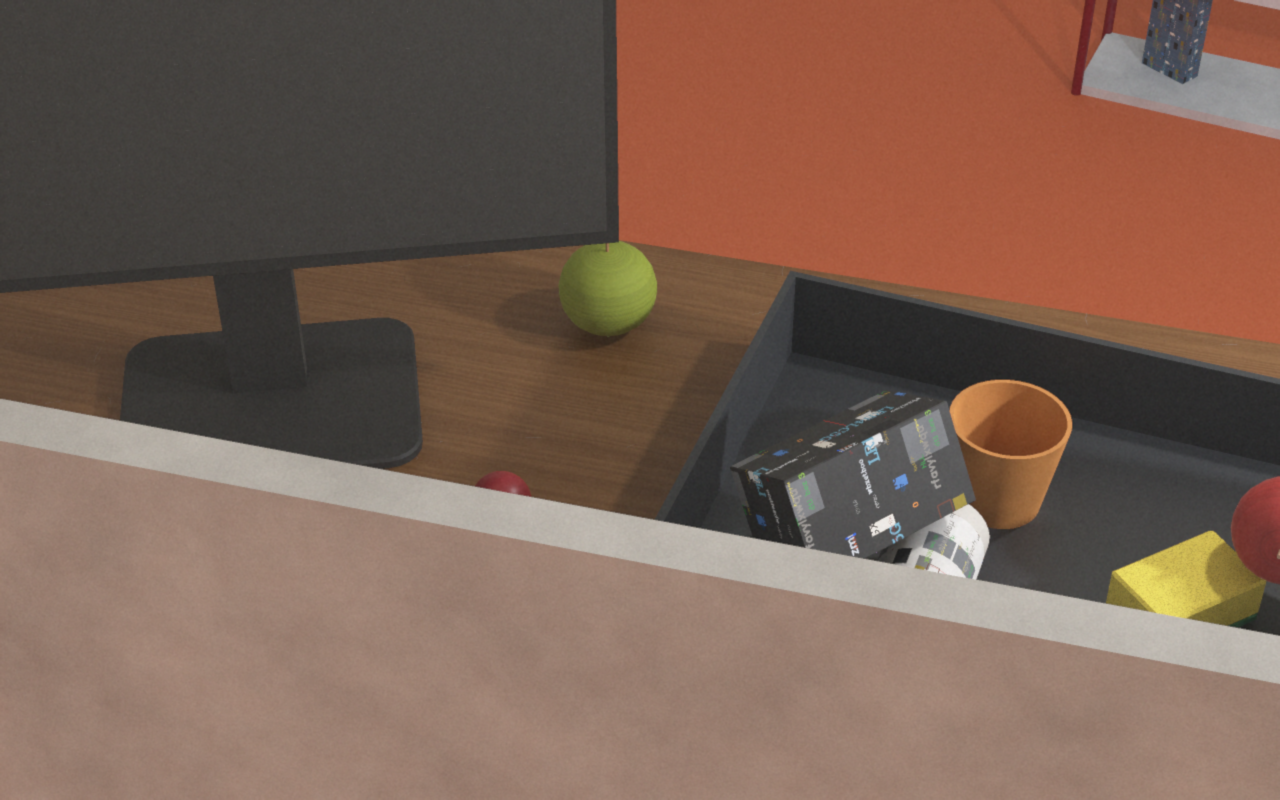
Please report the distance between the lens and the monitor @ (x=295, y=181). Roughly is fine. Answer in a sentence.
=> The monitor @ (x=295, y=181) sits 5 ft from the camera.
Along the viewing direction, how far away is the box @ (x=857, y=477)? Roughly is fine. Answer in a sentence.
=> The distance from the camera to the box @ (x=857, y=477) is 4 ft.
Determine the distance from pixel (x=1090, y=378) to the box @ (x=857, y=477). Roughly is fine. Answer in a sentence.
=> A string stretched from pixel (x=1090, y=378) to the box @ (x=857, y=477) would measure 1 ft.
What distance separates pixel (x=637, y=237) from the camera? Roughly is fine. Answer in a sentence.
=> From the viewpoint of this photo, pixel (x=637, y=237) is 10 ft away.
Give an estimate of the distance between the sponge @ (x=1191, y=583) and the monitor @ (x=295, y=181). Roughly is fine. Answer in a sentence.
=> Going straight from the sponge @ (x=1191, y=583) to the monitor @ (x=295, y=181) covers 2 ft.
